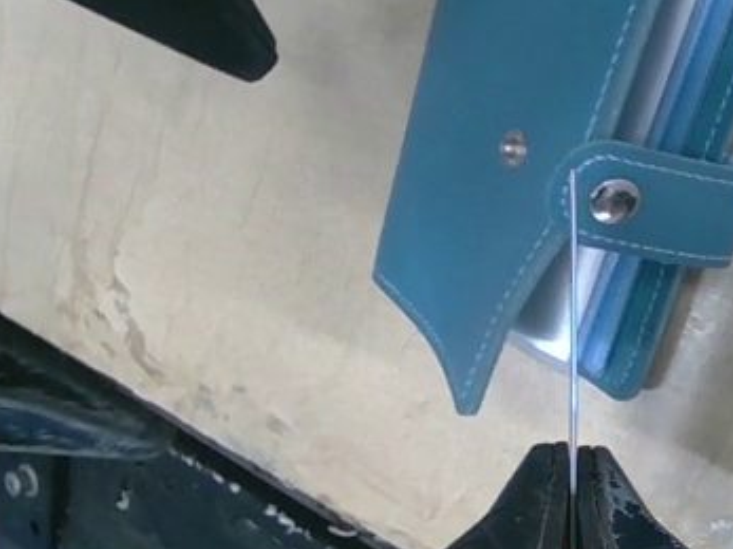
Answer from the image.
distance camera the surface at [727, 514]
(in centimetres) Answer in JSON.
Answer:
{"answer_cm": 20.0}
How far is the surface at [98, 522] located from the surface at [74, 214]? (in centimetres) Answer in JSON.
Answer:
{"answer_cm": 12.0}
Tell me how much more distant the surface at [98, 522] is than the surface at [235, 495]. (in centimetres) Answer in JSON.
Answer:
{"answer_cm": 6.0}
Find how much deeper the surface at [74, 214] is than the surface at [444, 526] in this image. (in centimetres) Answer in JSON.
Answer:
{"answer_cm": 10.6}
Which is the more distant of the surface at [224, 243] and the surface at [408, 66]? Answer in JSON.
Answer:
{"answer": "surface at [224, 243]"}
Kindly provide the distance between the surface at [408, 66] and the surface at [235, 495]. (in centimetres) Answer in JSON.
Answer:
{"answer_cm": 16.1}
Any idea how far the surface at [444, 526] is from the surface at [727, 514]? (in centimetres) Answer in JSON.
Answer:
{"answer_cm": 9.0}
